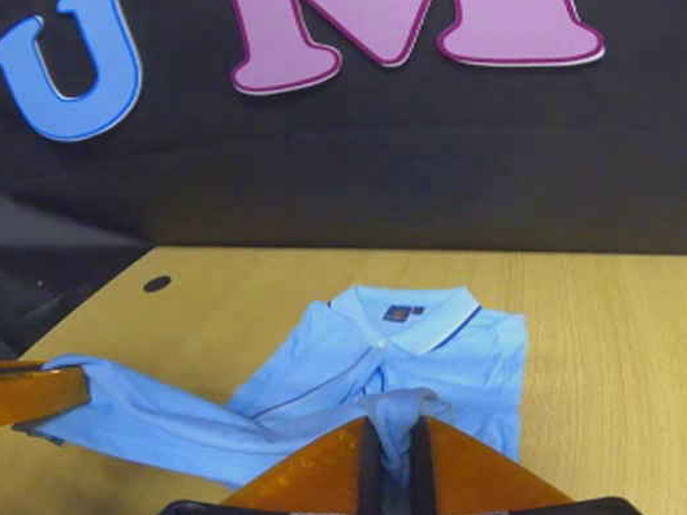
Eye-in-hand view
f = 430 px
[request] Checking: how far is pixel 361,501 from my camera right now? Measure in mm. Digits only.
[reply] 86
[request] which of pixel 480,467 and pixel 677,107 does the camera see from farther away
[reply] pixel 677,107
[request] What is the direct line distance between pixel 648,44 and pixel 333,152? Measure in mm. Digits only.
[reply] 402
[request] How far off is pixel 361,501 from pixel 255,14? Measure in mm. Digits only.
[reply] 484
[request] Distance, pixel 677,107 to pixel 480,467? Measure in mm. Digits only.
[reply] 473
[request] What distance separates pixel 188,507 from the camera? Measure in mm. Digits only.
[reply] 72
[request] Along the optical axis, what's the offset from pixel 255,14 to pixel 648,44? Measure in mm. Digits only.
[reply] -95
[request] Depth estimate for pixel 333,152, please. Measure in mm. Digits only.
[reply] 512
